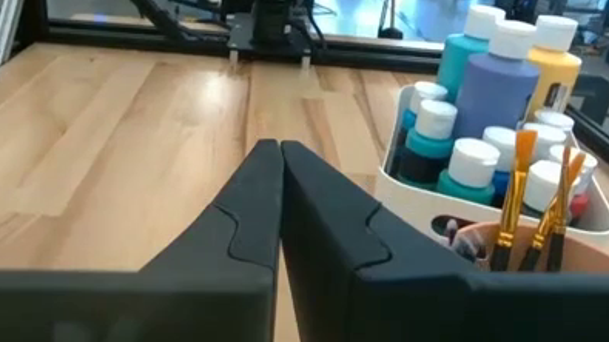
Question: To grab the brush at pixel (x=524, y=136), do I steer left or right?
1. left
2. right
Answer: 2

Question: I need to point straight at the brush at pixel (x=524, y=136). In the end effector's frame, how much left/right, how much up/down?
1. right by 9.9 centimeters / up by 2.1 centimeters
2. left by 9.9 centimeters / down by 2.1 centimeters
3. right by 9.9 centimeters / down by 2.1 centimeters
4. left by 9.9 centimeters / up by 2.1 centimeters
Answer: 3

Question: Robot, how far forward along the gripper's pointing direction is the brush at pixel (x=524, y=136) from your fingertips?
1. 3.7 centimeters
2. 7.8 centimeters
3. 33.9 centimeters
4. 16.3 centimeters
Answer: 2

